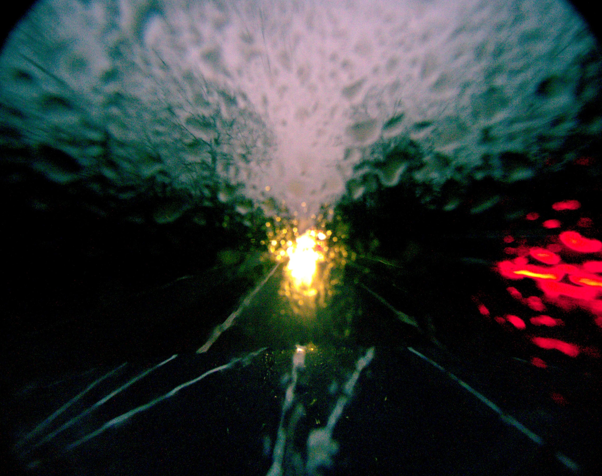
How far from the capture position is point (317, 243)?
5127 centimetres

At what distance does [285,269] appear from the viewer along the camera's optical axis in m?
11.7

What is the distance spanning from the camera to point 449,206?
17.5 m

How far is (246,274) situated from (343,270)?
4.99 metres

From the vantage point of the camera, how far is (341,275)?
9.49 meters

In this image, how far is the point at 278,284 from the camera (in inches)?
308

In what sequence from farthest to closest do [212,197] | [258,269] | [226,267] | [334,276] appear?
[212,197] > [226,267] > [258,269] > [334,276]

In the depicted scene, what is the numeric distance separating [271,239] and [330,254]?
137 ft

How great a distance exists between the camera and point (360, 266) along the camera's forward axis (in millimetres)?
12441

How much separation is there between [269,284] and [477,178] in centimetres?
2038

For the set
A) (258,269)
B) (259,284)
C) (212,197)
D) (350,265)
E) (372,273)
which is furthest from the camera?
(212,197)

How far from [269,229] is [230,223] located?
21301 mm

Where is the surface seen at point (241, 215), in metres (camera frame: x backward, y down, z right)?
(-48.81, -5.81, -13.97)

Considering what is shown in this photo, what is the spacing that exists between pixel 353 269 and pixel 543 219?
32.4 feet

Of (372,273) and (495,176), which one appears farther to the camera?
(495,176)

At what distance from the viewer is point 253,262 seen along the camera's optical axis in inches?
625

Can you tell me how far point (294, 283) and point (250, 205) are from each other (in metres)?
41.4

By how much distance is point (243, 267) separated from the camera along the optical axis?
44.9 feet

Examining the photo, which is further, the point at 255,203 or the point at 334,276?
the point at 255,203

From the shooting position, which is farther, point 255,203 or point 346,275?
point 255,203

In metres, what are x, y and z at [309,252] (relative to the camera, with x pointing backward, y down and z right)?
(-24.80, 1.42, 0.91)

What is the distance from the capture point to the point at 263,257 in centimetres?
2004

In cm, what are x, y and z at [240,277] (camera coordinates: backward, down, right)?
(-981, 173, -286)
